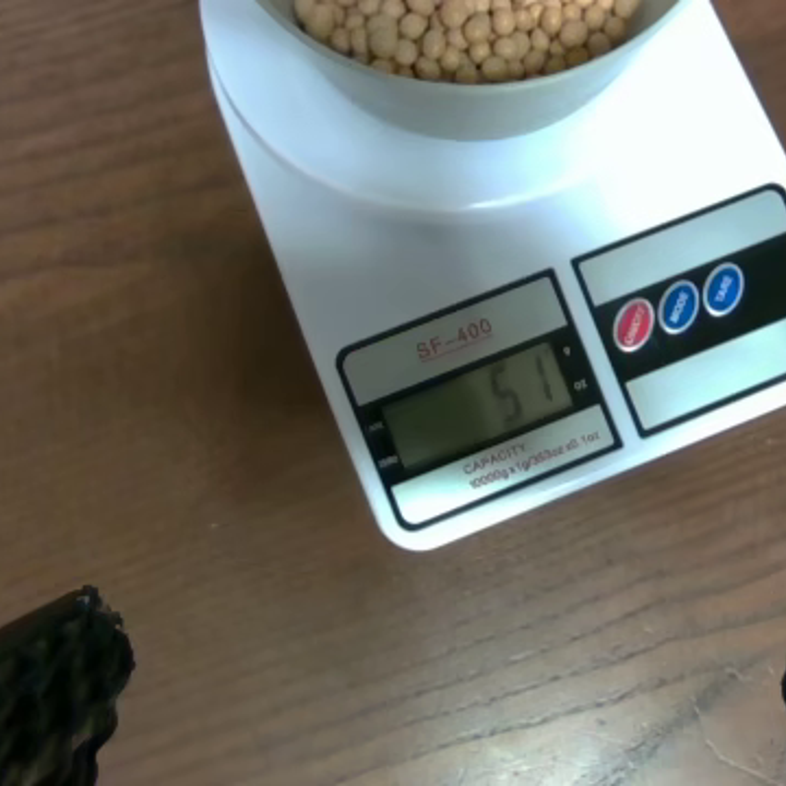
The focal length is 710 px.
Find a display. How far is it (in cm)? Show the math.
Location: (507, 394)
Opposite edges: (394, 440), (560, 373)
Span in the image = √((560 − 394)² + (440 − 373)²) = 179 px
Real span ≈ 5.1 cm
Depth = focal length × real span ÷ span in the image = 710 × 5.1 ÷ 179 = 20.2 cm
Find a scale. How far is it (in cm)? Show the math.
Location: (566, 293)
Opposite edges: (286, 287), (758, 103)
Span in the image = √((758 − 286)² + (287 − 103)²) = 507 px
Real span ≈ 15.1 cm
Depth = focal length × real span ÷ span in the image = 710 × 15.1 ÷ 507 = 21.1 cm
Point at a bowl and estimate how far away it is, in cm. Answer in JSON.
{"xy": [444, 110], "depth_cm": 17.0}
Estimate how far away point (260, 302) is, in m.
0.22
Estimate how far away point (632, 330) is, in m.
0.21
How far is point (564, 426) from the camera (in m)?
0.20
